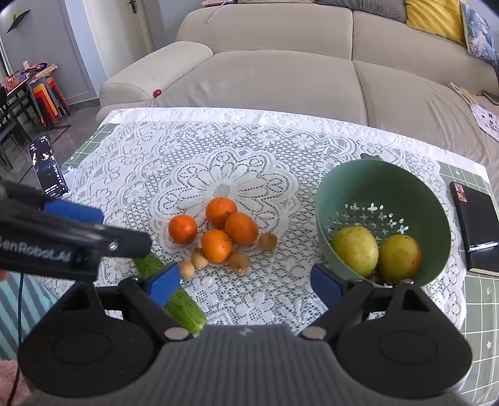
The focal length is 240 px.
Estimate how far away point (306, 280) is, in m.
0.296
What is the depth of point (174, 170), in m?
0.457
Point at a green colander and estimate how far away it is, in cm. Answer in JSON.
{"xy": [373, 193], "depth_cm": 33.7}
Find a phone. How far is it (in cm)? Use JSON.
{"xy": [49, 174], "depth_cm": 40.1}
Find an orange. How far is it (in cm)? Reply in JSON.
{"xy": [215, 243], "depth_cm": 30.1}
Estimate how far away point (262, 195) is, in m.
0.394
